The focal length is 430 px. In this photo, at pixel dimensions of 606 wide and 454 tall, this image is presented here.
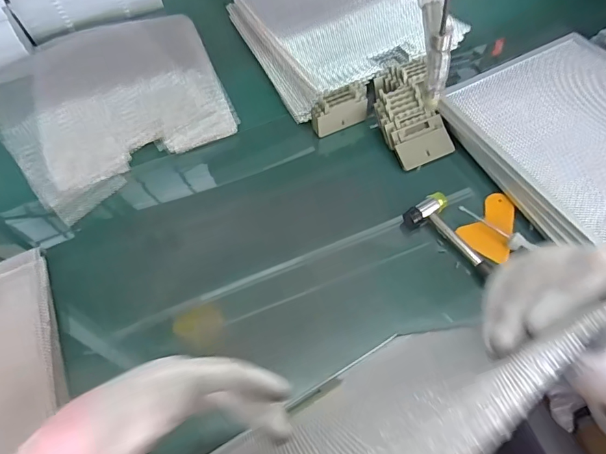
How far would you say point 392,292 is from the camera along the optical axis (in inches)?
21.72

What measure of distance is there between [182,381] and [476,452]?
0.16 metres

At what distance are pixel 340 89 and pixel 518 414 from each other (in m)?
0.56

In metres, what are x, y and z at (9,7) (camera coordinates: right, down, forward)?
(-0.511, -0.383, 0.755)

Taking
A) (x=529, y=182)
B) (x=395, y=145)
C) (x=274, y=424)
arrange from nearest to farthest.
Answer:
(x=274, y=424) → (x=529, y=182) → (x=395, y=145)

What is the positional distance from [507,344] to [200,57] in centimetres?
67.1

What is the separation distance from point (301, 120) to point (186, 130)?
7.04 inches

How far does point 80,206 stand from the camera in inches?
23.66

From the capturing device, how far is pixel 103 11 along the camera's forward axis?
834 mm

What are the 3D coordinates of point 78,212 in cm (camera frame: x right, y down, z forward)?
(-31.1, -2.0, 60.0)

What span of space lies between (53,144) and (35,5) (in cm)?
32.5

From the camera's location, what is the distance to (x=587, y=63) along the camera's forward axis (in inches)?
27.36

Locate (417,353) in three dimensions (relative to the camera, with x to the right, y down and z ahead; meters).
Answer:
(0.103, 0.114, 0.390)

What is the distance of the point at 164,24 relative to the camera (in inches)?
30.00

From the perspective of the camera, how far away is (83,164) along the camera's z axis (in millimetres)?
633

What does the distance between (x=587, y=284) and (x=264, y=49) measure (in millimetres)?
683

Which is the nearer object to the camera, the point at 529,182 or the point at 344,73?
the point at 529,182

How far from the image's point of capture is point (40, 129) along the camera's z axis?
0.64 m

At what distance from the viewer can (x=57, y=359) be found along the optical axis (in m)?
0.50

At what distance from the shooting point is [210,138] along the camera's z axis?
0.67m

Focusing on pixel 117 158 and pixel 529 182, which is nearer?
pixel 529 182

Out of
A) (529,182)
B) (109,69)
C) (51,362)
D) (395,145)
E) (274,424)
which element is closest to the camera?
(274,424)
